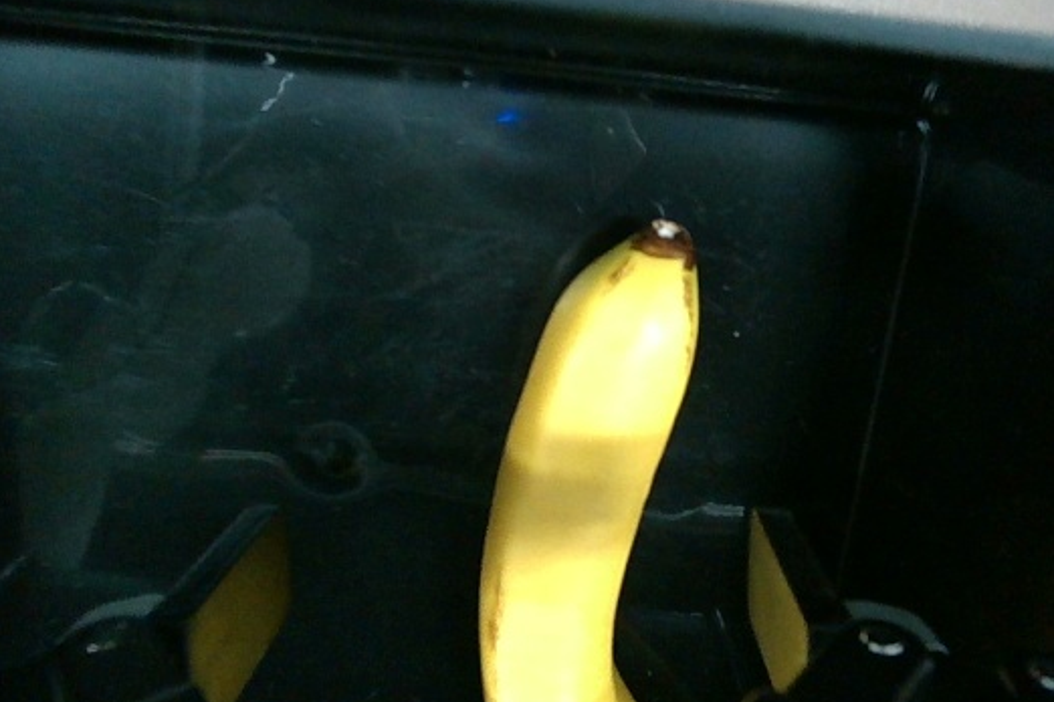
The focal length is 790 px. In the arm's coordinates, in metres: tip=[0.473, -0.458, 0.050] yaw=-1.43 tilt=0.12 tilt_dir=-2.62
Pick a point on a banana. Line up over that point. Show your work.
Banana: pixel (594, 428)
Spot straight below the gripper: (519, 518)
Error right in the image ~ 0.017 m
Error up in the image ~ 0.022 m
Image right, in the arm's axes = (cos(yaw), sin(yaw)) = (cos(-1.43), sin(-1.43)) = (0.140, -0.990)
Image up, in the arm's axes = (-sin(yaw), cos(yaw)) = (0.990, 0.140)
Move = error right * image right + error up * image up = 0.017 * (0.140, -0.990) + 0.022 * (0.990, 0.140) = (0.024, -0.014) m
Goal = tip + move = (0.473, -0.458) + (0.024, -0.014) = (0.497, -0.472) m
Distance to move = sqrt(0.024**2 + (-0.014)**2) = 0.028 m
Lined up before the move (within 0.02 m)? 0.028 >= 0.02, so no
